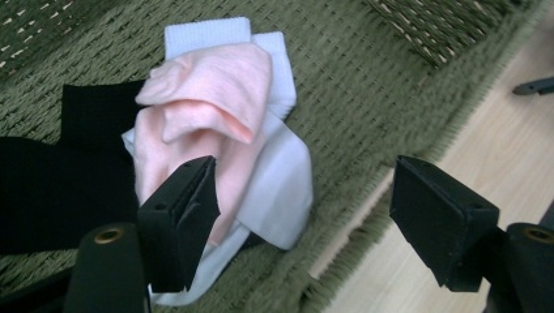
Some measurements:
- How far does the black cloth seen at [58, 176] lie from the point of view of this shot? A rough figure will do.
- approximately 191 mm
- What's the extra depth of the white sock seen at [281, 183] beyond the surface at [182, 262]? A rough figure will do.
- approximately 146 mm
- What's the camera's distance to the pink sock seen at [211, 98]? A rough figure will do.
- approximately 175 mm
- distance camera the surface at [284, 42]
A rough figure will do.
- approximately 244 mm
